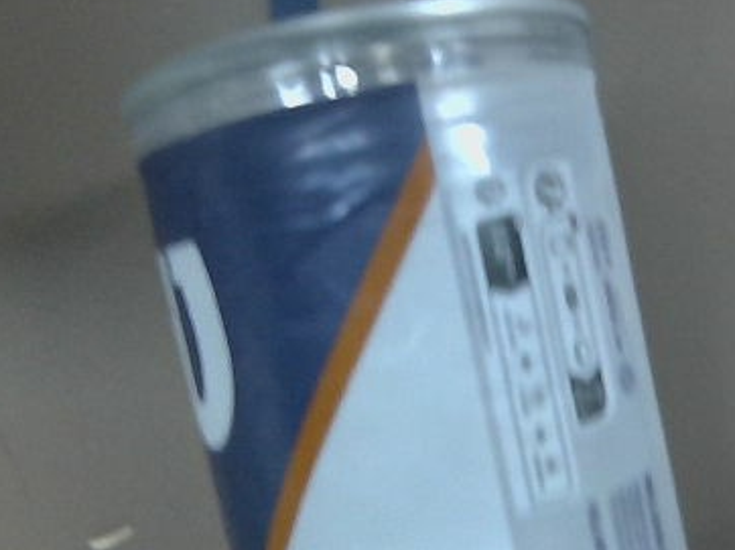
<question>What distance is pixel (57, 453) from the camera at?
[A] 20.3 cm
[B] 13.6 cm
[C] 30.5 cm
[D] 9.0 cm</question>
<answer>[A]</answer>
<question>Which would the camera see as farther away: pixel (457, 7) or pixel (553, 260)?
[A] pixel (553, 260)
[B] pixel (457, 7)</question>
<answer>[B]</answer>
<question>Where along the depth axis is pixel (583, 534), counting from the camera?
[A] 4.8 cm
[B] 13.1 cm
[C] 7.9 cm</question>
<answer>[B]</answer>
<question>What's the depth of pixel (358, 356) in this frame?
[A] 12.7 cm
[B] 7.9 cm</question>
<answer>[A]</answer>
<question>Tell me the distance between the camera and pixel (329, 281).
[A] 12.7 cm
[B] 8.8 cm</question>
<answer>[A]</answer>
